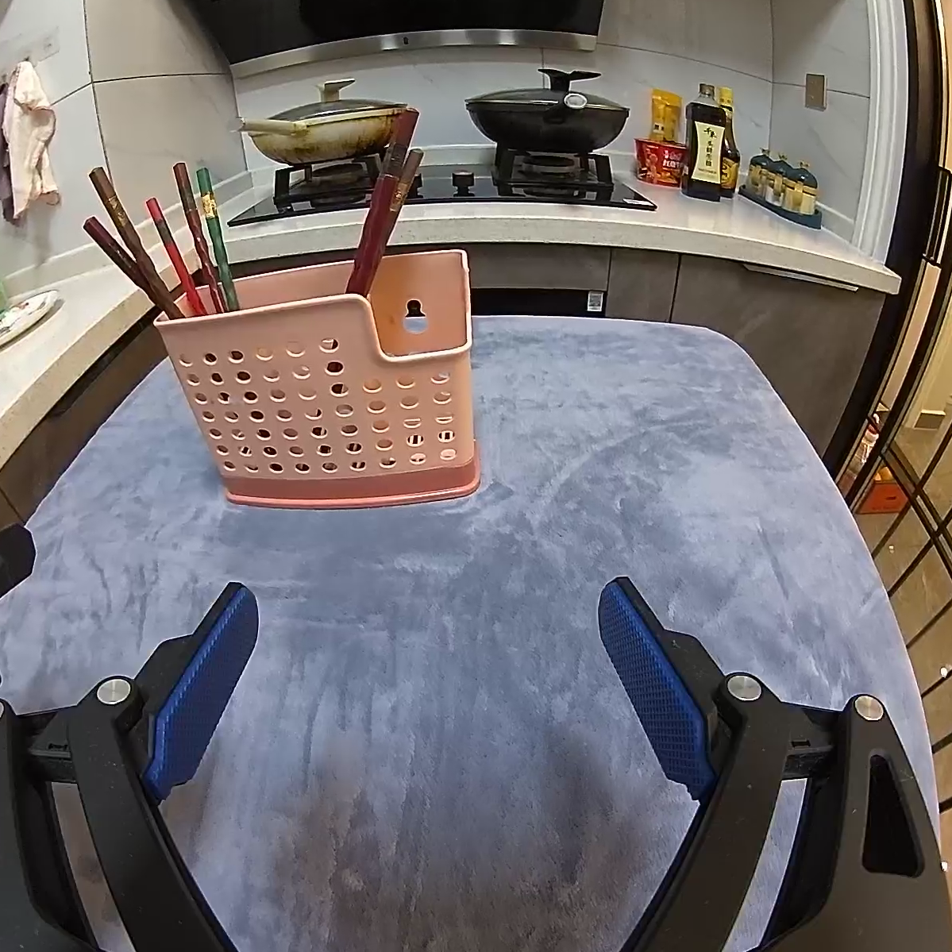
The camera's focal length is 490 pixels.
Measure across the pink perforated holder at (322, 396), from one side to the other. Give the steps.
True span ≈ 15.8 cm
Edge pixels: (309, 266), (331, 507)
Span in pixels = √((331 − 309)² + (507 − 266)²) = 242 px
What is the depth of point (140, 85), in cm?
60.1
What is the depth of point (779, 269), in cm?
62.8
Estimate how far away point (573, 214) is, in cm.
65.4
